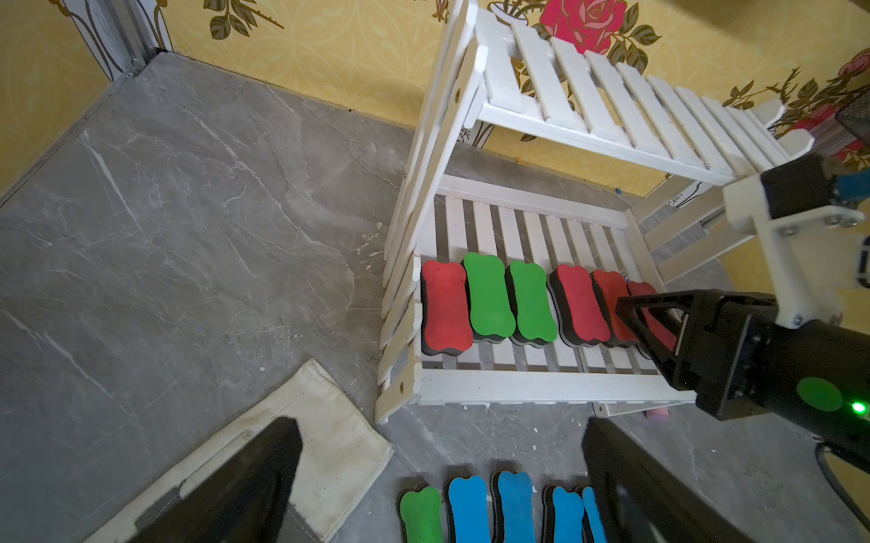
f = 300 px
Aligning the TCP with the green eraser near 494,323 requires a shift to the right.
Measured from the fingertips, the red eraser near 448,336 is 12.6 cm away.
The remaining forward travel before the fingers are even with the green eraser near 494,323 is 13.0 cm.
